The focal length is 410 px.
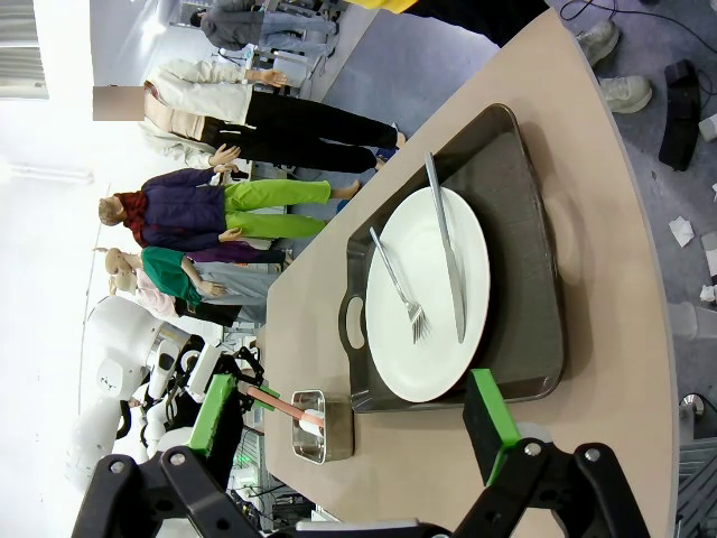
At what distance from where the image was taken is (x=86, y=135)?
11.251ft

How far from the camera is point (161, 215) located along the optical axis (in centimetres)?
234.2

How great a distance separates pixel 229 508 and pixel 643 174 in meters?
1.31

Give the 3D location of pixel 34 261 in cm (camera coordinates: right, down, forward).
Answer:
(-354.2, -14.9, 339.2)

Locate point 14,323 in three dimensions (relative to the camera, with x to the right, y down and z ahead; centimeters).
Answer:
(-367.1, 50.7, 315.0)

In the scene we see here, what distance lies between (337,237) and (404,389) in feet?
1.34

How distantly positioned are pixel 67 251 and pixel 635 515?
482.7 centimetres

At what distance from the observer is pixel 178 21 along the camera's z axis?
11.283ft

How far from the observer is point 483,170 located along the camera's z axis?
0.43 metres

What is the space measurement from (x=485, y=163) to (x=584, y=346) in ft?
0.76

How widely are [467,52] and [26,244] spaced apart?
456.8 centimetres

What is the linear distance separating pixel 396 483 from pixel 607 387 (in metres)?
0.35

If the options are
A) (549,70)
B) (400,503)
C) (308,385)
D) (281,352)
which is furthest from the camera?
(281,352)

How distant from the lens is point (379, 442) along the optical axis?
0.57 m

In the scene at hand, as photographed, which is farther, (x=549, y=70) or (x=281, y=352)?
(x=281, y=352)

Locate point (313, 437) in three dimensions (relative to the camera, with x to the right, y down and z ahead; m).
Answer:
(-0.094, 0.320, 0.755)

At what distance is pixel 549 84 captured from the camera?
0.35 metres

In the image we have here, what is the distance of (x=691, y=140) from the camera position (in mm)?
803

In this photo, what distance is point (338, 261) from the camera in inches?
31.14

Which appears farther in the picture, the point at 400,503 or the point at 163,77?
the point at 163,77

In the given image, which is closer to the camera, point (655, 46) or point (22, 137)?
point (655, 46)

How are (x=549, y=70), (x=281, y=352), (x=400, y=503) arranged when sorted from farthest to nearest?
1. (x=281, y=352)
2. (x=400, y=503)
3. (x=549, y=70)

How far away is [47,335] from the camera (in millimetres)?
3334
